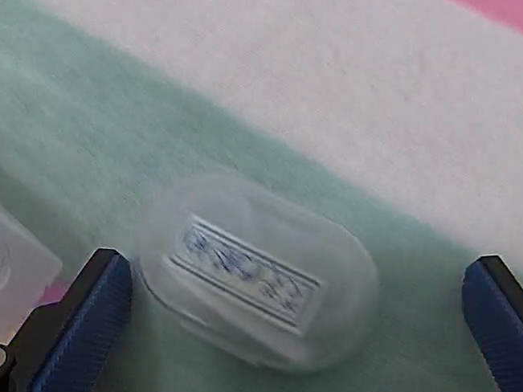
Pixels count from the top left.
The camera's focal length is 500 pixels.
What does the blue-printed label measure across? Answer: 1.3 centimeters
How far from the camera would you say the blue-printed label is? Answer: 11.0 centimeters
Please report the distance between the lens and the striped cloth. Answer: 16.3 centimeters
